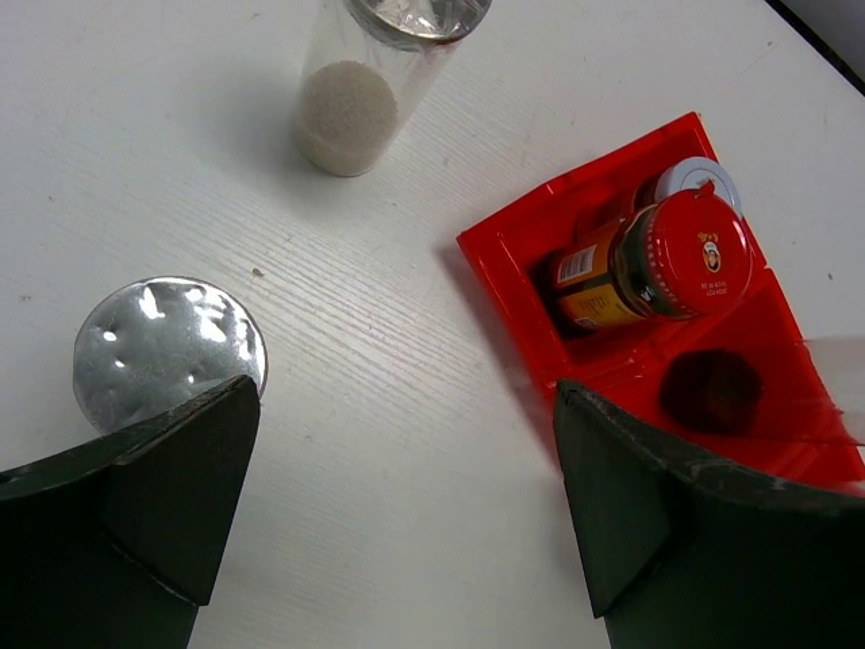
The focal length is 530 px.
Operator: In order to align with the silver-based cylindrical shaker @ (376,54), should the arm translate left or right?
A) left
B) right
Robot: A
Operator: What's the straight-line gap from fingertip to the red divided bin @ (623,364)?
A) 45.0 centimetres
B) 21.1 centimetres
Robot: B
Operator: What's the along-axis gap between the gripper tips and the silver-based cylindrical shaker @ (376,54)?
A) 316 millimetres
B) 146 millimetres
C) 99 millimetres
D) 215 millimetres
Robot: B
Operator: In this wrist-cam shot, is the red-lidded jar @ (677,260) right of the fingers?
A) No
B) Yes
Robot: B
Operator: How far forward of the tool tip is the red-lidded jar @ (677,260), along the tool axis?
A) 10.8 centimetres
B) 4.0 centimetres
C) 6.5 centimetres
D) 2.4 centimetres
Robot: A
